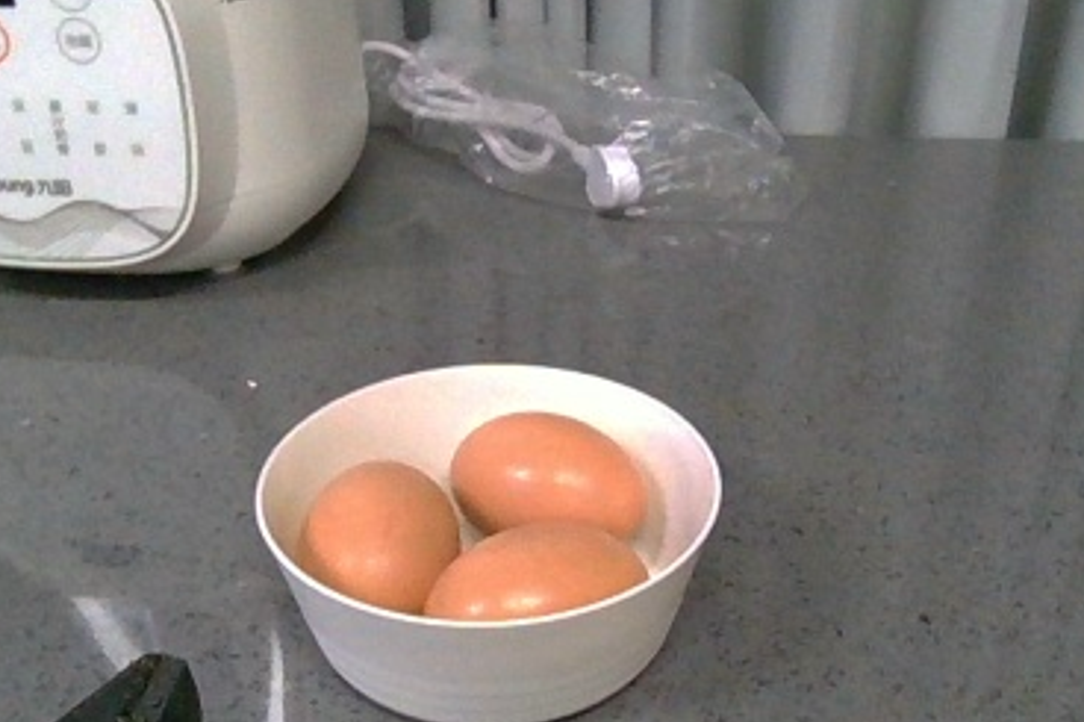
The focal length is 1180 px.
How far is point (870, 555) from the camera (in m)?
0.351
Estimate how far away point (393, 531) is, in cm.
29.2
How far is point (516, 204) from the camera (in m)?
0.606
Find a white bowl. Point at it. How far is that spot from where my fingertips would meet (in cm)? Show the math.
Where the fingertips would meet: pixel (648, 688), depth ≈ 10.0 cm
White bowl: pixel (549, 667), depth ≈ 27.0 cm
Forward = object depth - fingertip depth = 27.0 - 10.0 = 17.0 cm
Right of the fingertips ≈ -0.9 cm
Down from the fingertips ≈ 3.3 cm
Total distance = √(forward² + right² + down²) = √(17.0² + (-0.9)² + 3.3²) = 17.3 cm
